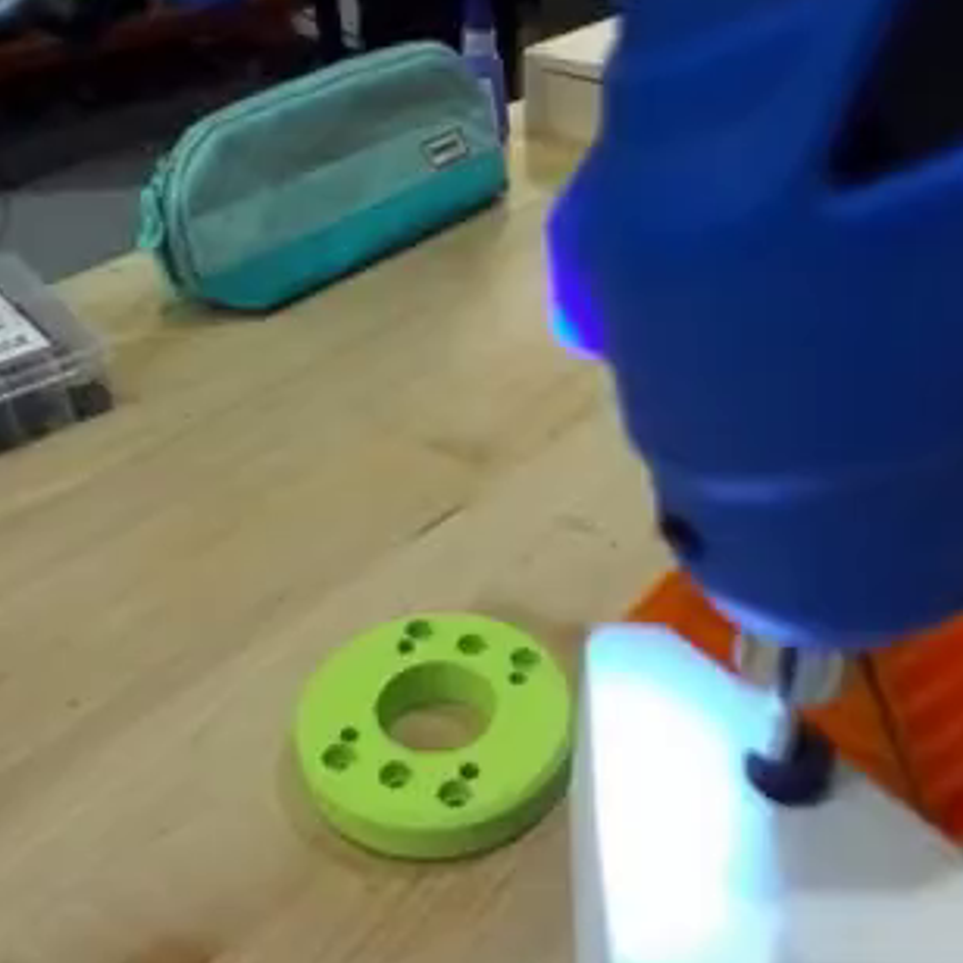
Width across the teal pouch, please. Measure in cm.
10.0 cm
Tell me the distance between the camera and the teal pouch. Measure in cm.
63.5 cm
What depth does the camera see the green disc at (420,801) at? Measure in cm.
33.3 cm
